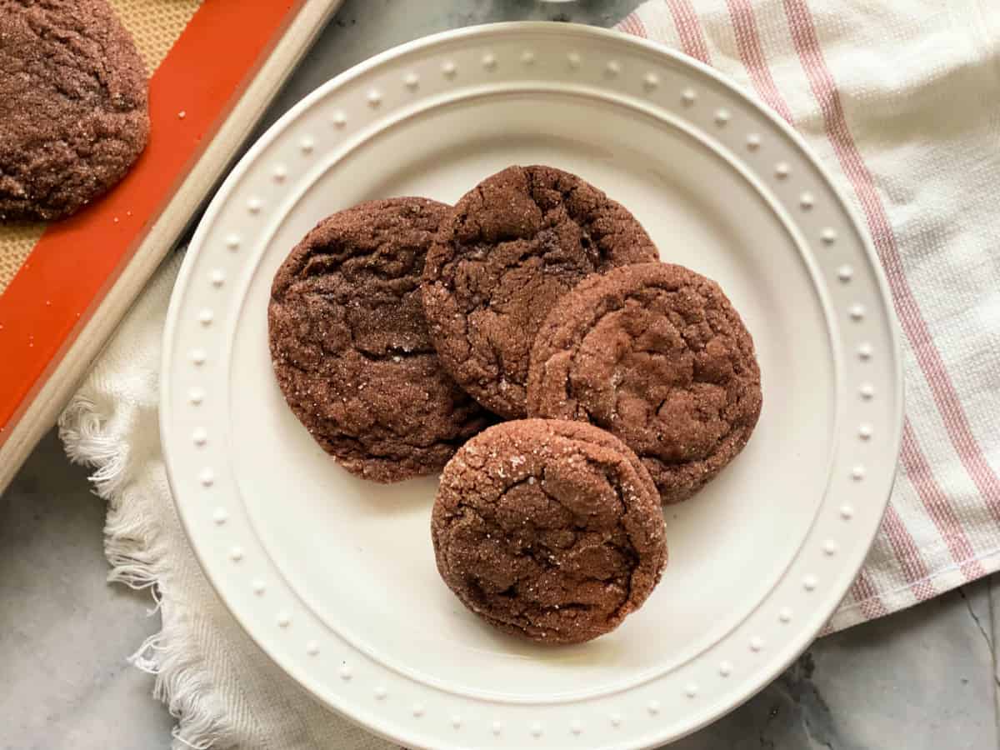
Q1. Say the depth of the chocolate cookie at 368,344. (Unit: m) Just the number.
A1. 0.402

Q2. Compute the depth of pixel 887,55 in camera coordinates. (Unit: m) Just the number.
A2. 0.429

Q3. Tell me the distance from the viewpoint to pixel 381,249. (Unit: m) Just the number.
A3. 0.398

Q4. camera to pixel 519,103 distance pls
(Unit: m) Just the number.
A4. 0.408

Q5. depth of pixel 776,493
(Unit: m) Just the number.
A5. 0.409

